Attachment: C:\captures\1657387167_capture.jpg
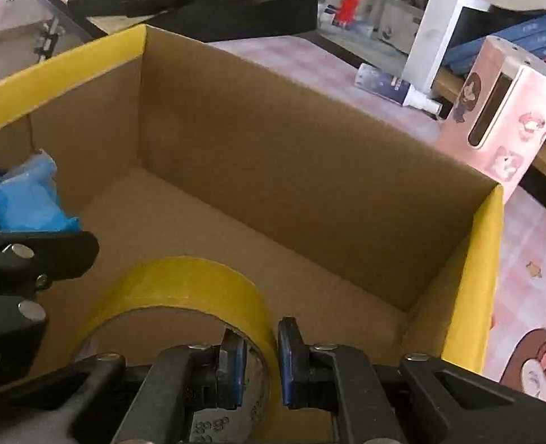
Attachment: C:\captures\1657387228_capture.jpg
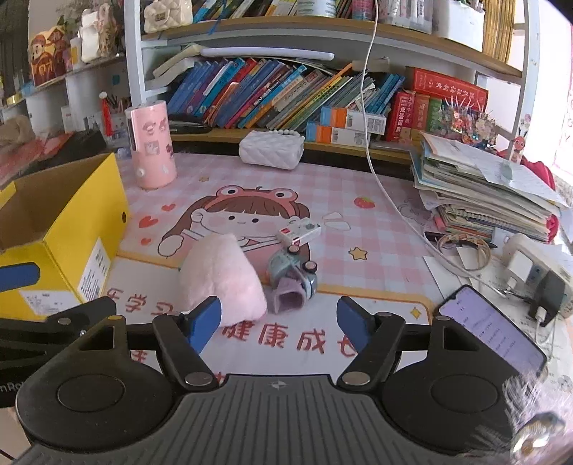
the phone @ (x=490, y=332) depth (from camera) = 0.210 metres
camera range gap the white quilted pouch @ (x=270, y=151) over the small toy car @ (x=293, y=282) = 0.250 metres
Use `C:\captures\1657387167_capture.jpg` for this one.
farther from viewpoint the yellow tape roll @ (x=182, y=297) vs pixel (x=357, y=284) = pixel (x=357, y=284)
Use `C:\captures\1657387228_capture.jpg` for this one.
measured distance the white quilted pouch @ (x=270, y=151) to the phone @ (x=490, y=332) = 0.469 metres
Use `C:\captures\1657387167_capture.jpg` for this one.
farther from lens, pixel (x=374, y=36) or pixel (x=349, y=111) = pixel (x=374, y=36)
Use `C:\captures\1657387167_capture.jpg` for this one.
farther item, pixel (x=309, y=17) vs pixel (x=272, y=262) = pixel (x=309, y=17)
